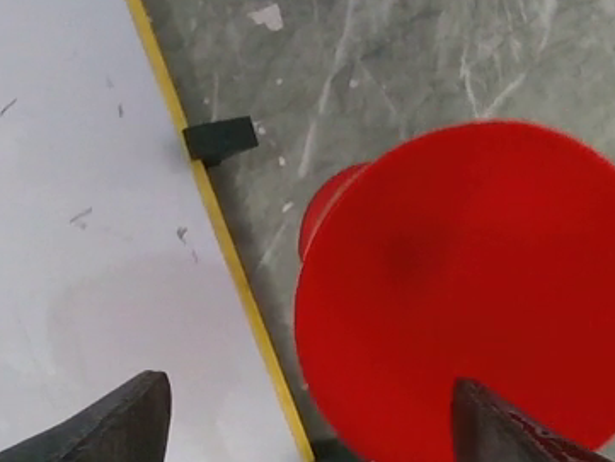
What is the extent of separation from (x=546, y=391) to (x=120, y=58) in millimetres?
202

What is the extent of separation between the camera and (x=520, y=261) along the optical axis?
0.520 feet

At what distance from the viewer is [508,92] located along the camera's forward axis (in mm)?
306

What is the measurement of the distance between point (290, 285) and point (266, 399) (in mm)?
56

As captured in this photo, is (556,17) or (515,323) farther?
(556,17)

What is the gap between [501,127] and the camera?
141 millimetres

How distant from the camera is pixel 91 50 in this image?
0.263 m

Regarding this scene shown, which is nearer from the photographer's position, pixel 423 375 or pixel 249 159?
pixel 423 375

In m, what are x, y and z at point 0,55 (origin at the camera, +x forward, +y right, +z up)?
(0.246, -0.109, 0.062)

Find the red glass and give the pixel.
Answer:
(484, 302)

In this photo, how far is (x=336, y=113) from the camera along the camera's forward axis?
0.999 ft

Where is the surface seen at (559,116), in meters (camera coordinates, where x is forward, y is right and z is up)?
(0.307, 0.114, 0.051)

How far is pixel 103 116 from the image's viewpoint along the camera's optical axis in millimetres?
262

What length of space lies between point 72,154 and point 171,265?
0.055 metres

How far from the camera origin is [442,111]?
0.305 m

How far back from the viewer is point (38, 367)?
0.765 ft

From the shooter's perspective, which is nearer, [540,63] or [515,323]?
[515,323]

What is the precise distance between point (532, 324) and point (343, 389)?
0.162 ft
